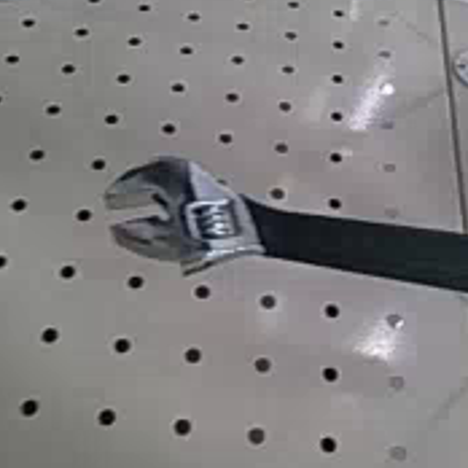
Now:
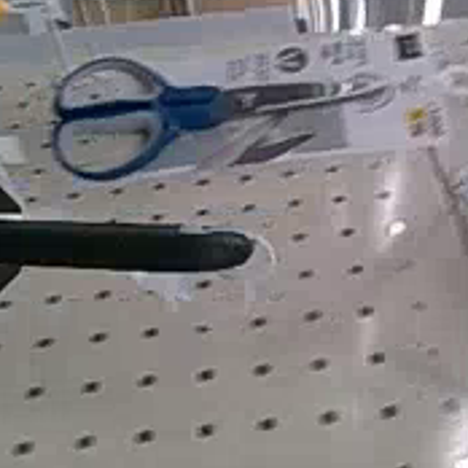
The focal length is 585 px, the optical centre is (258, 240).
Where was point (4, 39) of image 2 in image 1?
out of view
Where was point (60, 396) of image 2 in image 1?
[2, 156]
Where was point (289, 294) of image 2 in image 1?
[264, 120]
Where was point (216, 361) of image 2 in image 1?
hidden
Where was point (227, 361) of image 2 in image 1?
hidden
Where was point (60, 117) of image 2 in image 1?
out of view
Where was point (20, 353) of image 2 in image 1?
out of view
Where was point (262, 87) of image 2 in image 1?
out of view
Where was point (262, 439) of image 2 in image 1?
hidden
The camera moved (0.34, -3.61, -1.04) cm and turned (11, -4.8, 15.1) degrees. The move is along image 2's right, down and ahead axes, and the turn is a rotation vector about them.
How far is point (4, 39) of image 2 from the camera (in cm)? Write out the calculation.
In image 1: out of view, so can't triangulate
Depth by eye ≈ 54.2 cm
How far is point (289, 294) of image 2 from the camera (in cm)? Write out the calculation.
In image 1: (264, 120)
Lens distortion: small
Without the rotation = (264, 120) rotated by (-11, 4.8, -15.1) degrees = (296, 229)
Shift in y = 229 - 294 = -65 px
Pixels from centre = 229 - 240 = -11 px
Depth = (focal length · move down - pixels from centre · move ahead) / shift = (585 · (-3.61) - (-11) · (-1.04)) / (-65) = (-2111.85 - 11.44) / (-65) = -2123.29 / (-65) = 32.7 cm
